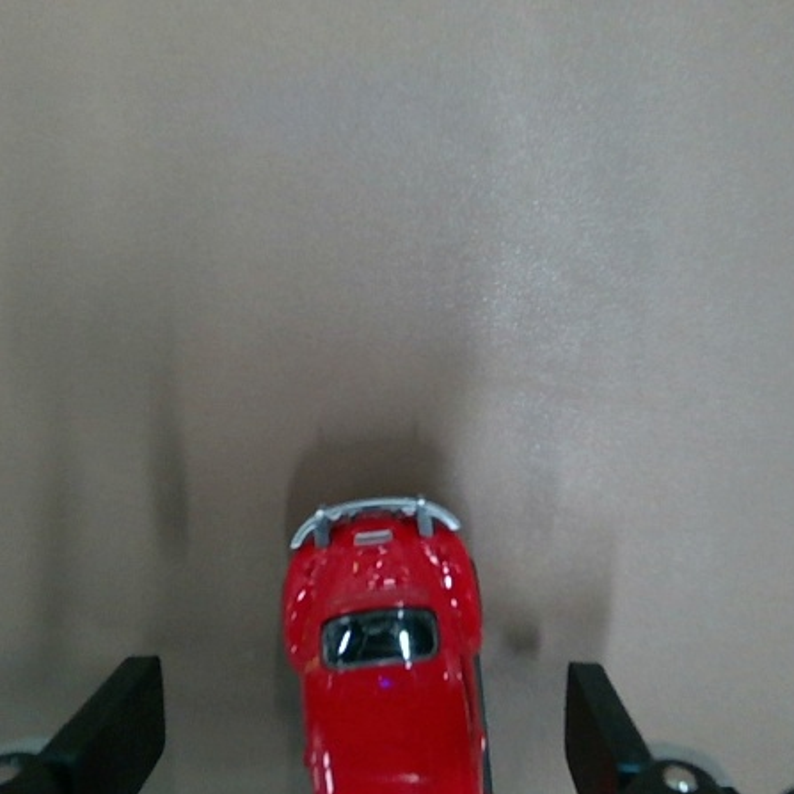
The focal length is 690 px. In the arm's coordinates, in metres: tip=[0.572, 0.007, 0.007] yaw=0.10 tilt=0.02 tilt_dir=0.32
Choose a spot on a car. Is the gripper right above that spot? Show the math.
Car: at (384, 700)
Where the gripper would land: (371, 679)
Offset right in the picture: about 0.004 m
Offset up in the picture: about 0.009 m (measured parallel to the ground, though from here the point appears below the landing spot)
Picture right, in the arm's axes = (cos(yaw), sin(yaw)) = (cos(0.10), sin(0.10)) = (0.995, 0.100)
Picture up, in the arm's axes = (-sin(yaw), cos(yaw)) = (-0.100, 0.995)
Move = offset right * picture right + offset up * picture up = 0.004 * (0.995, 0.100) + 0.009 * (-0.100, 0.995) = (0.003, 0.009) m
New position = tip + move = (0.572, 0.007) + (0.003, 0.009) = (0.575, 0.016) m
Distance to move = sqrt(0.003^2 + 0.009^2) = 0.009 m
Lined up (within 0.02 m)? 0.009 < 0.02, so yes
